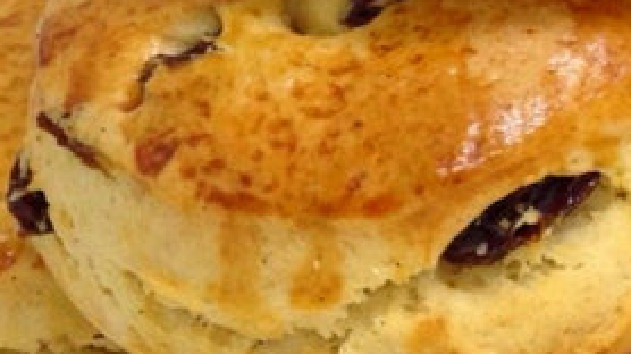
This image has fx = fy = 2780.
[request] If you stretched a string from the raisin at x=518, y=218 straight to the scone at x=421, y=155, how long would it be? Measure in cm. Leave out the unit.
[reply] 1.0
[request] If you stretched a string from the surface at x=584, y=91 straight to the surface at x=477, y=207, how long would it be? Measure in cm. Leave out the unit.
[reply] 1.4
[request] If you stretched a string from the surface at x=448, y=53 straight to the surface at x=105, y=112, how long would it be? Measure in cm. Leave out the unit.
[reply] 3.3
[request] Tell me the distance from the viewpoint to the raisin at x=518, y=218. Measure in cm. Leave out the unit.
[reply] 24.6
[request] How far away does the scone at x=421, y=155 sit from the point where this was shot? Measure in cm. Leave out the unit.
[reply] 24.4
[request] Please tell me the depth of the surface at x=477, y=207 as seen from the camera. Measure in cm. Leave out the unit.
[reply] 24.5
